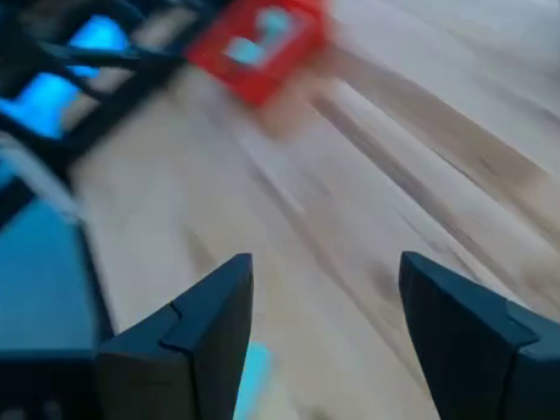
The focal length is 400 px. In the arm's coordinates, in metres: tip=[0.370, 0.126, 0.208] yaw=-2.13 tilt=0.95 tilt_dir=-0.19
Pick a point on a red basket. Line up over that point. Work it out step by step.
Red basket: at (251, 82)
Going straight down, the gripper lands at: (449, 360)
Offset right in the image ≈ -0.155 m
Offset up in the image ≈ 0.299 m
Image right, in the arm's axes = (cos(yaw), sin(yaw)) = (cos(-2.13), sin(-2.13)) = (-0.531, -0.848)
Image up, in the arm's axes = (-sin(yaw), cos(yaw)) = (0.848, -0.531)
Move = offset right × image right + offset up × image up = -0.155 × (-0.531, -0.848) + 0.299 × (0.848, -0.531) = (0.336, -0.027) m
Goal = tip + move = (0.370, 0.126) + (0.336, -0.027) = (0.706, 0.099) m
Length of the move = √(0.336² + (-0.027)²) = 0.337 m
Lined up before the move (within 0.02 m)? 0.337 ≥ 0.02, so no
